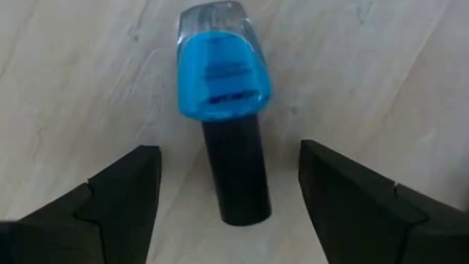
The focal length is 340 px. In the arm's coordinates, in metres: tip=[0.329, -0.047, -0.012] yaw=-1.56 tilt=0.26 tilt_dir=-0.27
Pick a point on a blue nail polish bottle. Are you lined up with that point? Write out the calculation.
Blue nail polish bottle: pixel (222, 89)
Where the gripper would land: (226, 151)
Offset right in the image ≈ -0.004 m
Offset up in the image ≈ 0.022 m
Image right, in the arm's axes = (cos(yaw), sin(yaw)) = (cos(-1.56), sin(-1.56)) = (0.011, -1.000)
Image up, in the arm's axes = (-sin(yaw), cos(yaw)) = (1.000, 0.011)
Move = offset right × image right + offset up × image up = -0.004 × (0.011, -1.000) + 0.022 × (1.000, 0.011) = (0.022, 0.004) m
Target = tip + move = (0.329, -0.047) + (0.022, 0.004) = (0.351, -0.043) m
Length of the move = √(0.022² + 0.004²) = 0.022 m
Lined up (within 0.02 m)? 0.022 ≥ 0.02, so no
